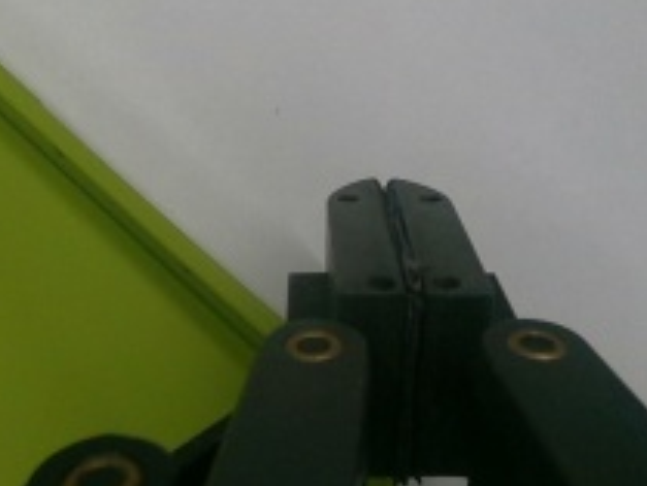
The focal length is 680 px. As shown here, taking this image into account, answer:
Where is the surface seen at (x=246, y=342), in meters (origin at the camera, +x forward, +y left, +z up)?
(0.111, 0.013, -0.016)

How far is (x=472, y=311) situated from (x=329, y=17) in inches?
4.24

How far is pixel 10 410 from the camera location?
0.349ft

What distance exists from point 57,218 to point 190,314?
0.100 feet

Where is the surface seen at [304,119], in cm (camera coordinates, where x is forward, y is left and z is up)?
(13.8, 0.4, 2.6)

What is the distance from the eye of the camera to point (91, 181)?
11.9 centimetres

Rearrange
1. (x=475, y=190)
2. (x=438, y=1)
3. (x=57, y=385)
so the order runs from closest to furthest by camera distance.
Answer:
1. (x=57, y=385)
2. (x=475, y=190)
3. (x=438, y=1)

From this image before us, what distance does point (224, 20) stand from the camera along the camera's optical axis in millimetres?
148

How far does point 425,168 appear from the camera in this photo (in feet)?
0.445

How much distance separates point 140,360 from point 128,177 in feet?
0.117

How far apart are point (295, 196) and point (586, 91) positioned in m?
0.072

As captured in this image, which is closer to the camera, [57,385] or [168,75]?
[57,385]

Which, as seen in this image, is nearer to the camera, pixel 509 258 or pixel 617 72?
pixel 509 258

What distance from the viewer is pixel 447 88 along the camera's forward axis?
0.146 meters

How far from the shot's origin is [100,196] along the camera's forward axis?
12.0 cm

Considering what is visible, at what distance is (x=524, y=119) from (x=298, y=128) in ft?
0.162

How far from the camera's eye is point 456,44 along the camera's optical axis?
5.98 inches

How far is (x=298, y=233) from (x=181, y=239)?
2.3cm

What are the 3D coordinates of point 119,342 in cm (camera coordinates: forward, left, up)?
(11.3, 3.4, -1.6)

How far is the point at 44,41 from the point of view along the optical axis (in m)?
0.140

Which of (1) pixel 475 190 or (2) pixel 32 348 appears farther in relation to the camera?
(1) pixel 475 190

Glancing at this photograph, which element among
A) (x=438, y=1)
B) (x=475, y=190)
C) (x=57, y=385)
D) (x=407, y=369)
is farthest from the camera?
(x=438, y=1)

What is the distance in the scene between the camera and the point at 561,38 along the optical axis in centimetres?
15.7
